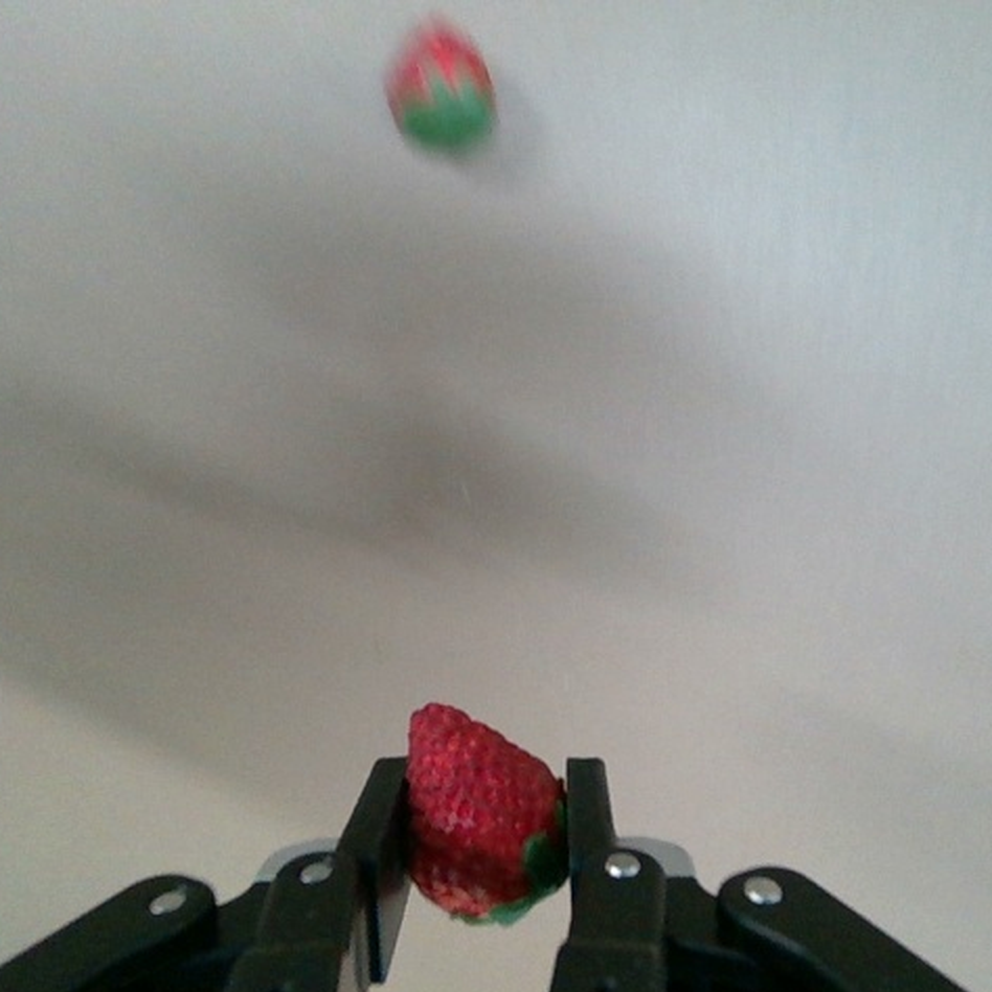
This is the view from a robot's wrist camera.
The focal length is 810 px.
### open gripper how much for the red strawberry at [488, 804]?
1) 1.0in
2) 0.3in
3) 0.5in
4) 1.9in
1

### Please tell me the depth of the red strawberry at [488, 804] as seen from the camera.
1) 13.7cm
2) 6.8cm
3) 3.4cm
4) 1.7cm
1

